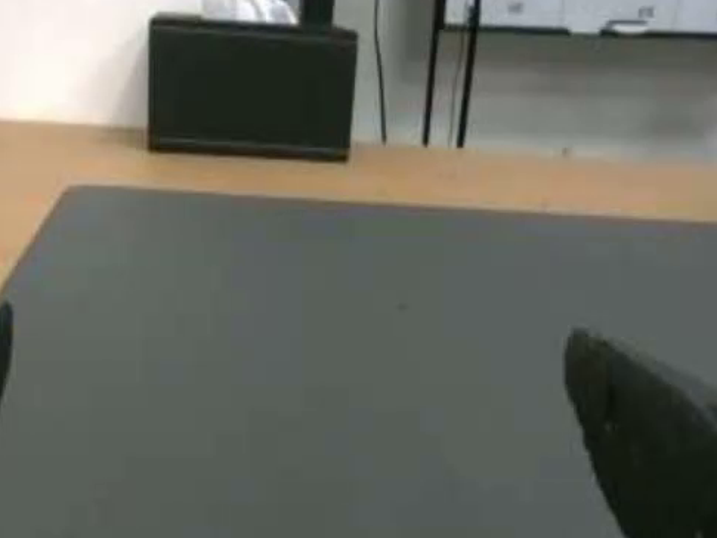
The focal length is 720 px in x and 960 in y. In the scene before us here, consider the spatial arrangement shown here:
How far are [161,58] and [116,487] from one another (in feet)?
1.632

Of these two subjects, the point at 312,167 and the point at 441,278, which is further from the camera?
the point at 312,167

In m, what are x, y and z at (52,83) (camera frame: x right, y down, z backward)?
(-0.344, -0.159, -0.782)

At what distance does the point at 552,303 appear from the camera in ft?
1.437

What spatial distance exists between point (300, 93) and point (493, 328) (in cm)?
37.3

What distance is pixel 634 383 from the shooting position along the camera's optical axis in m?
0.119

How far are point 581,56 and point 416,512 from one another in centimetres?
324.6

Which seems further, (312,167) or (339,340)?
(312,167)

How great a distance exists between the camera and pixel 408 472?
270 millimetres

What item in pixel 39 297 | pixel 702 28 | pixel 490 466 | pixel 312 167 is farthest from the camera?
pixel 702 28

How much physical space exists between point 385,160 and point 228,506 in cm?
52.9

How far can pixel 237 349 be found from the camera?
0.335 metres

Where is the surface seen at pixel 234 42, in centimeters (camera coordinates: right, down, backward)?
(-11.8, -16.1, -68.6)

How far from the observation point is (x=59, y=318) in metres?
0.338

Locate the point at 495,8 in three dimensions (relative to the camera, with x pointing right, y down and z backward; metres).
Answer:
(0.512, -0.750, -2.988)

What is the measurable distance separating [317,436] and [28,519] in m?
0.112

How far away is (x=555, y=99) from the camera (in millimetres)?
3314

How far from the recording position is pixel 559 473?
0.936 feet

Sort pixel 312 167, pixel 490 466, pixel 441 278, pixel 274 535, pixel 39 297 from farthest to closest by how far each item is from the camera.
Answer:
pixel 312 167 > pixel 441 278 > pixel 39 297 > pixel 490 466 > pixel 274 535

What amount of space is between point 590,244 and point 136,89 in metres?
0.507

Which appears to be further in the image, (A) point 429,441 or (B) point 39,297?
(B) point 39,297

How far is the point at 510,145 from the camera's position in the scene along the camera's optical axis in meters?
3.324

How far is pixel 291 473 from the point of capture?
0.850ft
